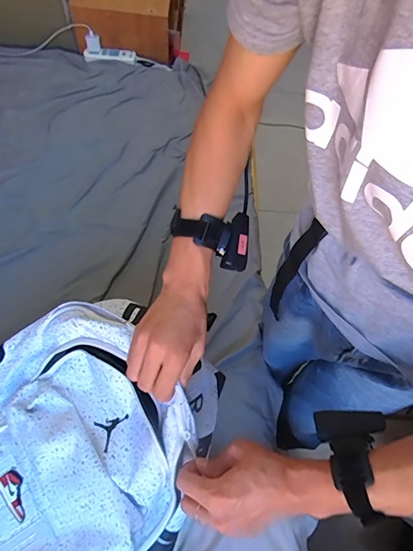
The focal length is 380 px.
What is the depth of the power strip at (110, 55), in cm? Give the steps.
Edge pixels: (83, 54), (137, 57)
True span ≈ 17.7 cm
Apparent span = √((137 - 83)² + (57 - 54)²) = 54 px
Distance = focal length · true span / apparent span = 380 · 17.7 / 54 = 124.6 cm
